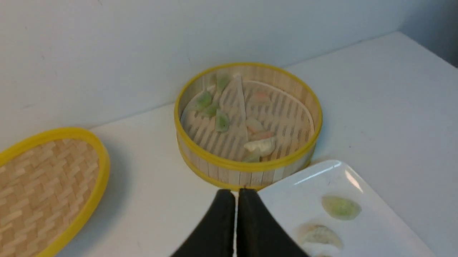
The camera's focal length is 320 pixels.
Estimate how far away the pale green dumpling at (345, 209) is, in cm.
49.2
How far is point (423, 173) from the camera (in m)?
0.576
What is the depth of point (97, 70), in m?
0.539
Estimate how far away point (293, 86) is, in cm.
64.0
